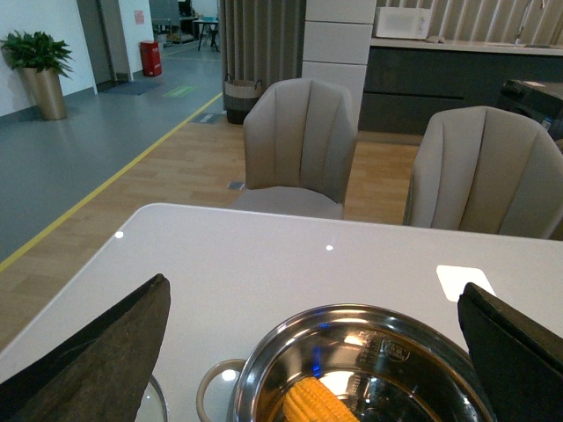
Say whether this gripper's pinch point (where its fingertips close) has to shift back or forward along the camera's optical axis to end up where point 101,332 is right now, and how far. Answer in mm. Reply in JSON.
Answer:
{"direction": "back", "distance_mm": 28}

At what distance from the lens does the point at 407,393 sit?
373 mm

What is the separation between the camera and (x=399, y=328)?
1.198ft

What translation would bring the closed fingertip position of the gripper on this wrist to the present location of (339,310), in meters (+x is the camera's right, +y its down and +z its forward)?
(0.055, 0.081, 0.276)

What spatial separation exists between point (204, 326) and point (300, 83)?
110.2 centimetres

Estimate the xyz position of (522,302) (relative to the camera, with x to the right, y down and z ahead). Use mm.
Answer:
(417, 150, 599)

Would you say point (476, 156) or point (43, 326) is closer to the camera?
point (43, 326)

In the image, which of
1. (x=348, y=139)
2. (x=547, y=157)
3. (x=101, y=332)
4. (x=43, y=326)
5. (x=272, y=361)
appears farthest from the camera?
(x=348, y=139)

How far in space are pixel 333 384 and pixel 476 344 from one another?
1.089 feet

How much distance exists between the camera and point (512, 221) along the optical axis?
1.14m

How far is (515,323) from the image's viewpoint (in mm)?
80

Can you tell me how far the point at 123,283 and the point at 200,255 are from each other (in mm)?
147

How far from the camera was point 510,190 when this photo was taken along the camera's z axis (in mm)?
1114

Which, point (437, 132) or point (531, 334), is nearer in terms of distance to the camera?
point (531, 334)

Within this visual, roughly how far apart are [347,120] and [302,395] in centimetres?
112.5

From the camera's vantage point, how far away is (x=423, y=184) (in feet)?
3.59

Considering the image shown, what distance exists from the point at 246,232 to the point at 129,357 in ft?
2.26

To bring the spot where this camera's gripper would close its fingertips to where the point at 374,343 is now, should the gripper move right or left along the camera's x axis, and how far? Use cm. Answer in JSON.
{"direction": "right", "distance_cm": 9.2}

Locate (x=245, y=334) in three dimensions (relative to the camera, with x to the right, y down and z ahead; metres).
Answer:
(-0.052, 0.178, 0.524)

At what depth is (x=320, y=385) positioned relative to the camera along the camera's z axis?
0.37 m

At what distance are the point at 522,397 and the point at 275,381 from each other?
303 millimetres

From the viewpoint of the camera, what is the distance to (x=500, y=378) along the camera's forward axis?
0.274 feet

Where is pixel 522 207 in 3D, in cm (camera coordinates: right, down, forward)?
(76.5, -2.7, 109.6)

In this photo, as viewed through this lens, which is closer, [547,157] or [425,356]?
[425,356]

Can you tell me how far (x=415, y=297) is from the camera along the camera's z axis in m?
0.60

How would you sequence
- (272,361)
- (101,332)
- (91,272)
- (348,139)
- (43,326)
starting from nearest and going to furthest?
(101,332) < (272,361) < (43,326) < (91,272) < (348,139)

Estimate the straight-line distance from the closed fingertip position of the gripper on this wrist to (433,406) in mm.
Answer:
342
